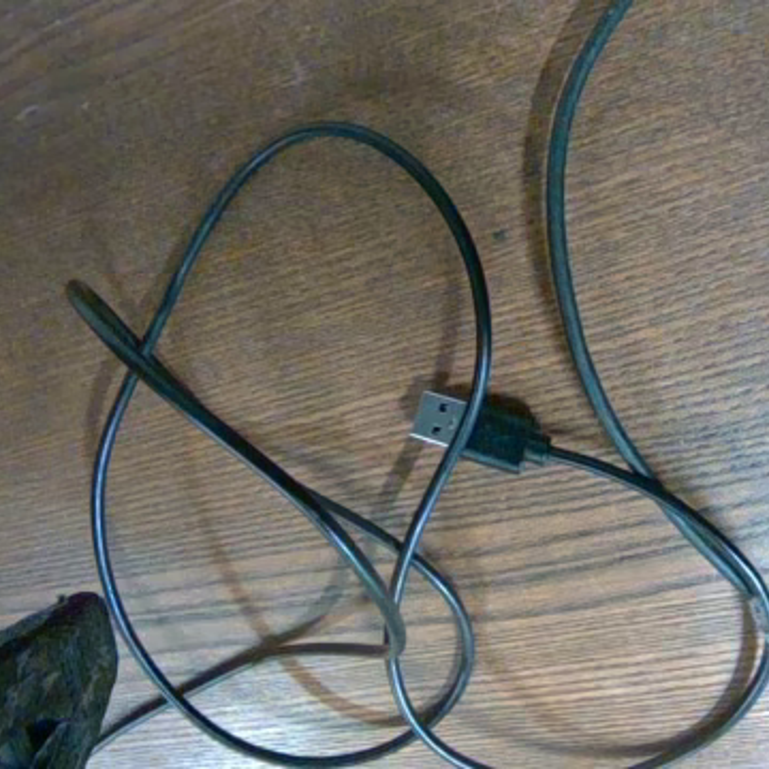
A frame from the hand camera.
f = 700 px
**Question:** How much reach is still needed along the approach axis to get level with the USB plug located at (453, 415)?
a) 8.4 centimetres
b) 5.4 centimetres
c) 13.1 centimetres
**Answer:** a)

